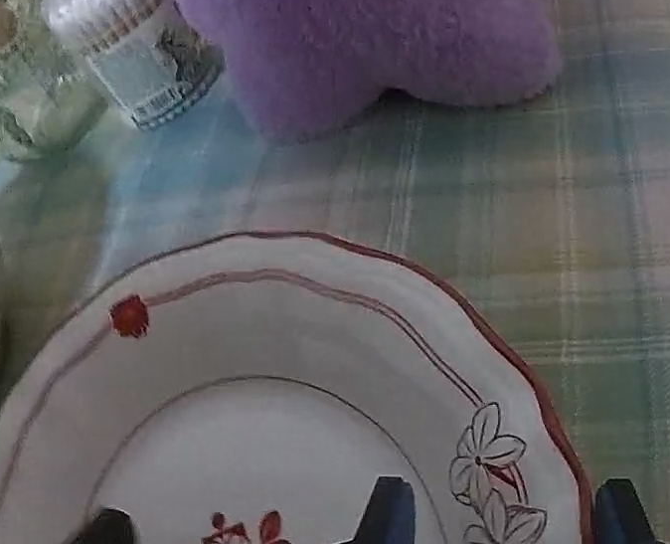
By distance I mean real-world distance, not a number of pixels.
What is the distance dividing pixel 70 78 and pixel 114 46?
0.190ft

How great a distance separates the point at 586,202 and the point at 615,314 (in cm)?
3.9

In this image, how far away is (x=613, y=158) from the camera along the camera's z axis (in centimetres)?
17.7

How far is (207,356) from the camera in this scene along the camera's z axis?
0.555ft

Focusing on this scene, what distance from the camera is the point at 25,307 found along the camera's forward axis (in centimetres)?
24.1

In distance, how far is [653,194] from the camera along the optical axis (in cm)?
16.5

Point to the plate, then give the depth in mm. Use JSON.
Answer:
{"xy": [268, 418], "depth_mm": 162}

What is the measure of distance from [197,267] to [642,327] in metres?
0.12

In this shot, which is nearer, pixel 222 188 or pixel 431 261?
pixel 431 261

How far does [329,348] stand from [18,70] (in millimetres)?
214

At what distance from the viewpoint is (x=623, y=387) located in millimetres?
139

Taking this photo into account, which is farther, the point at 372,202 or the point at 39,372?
the point at 372,202

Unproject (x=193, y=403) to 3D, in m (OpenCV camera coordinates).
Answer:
(-0.042, 0.036, 0.171)

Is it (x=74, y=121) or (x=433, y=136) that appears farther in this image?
(x=74, y=121)

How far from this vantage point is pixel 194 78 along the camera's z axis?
265 mm

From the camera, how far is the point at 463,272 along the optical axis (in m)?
0.17

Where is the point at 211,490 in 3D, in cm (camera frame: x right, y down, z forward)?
(-3.6, 5.8, 15.9)

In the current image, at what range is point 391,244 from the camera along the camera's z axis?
0.19 m
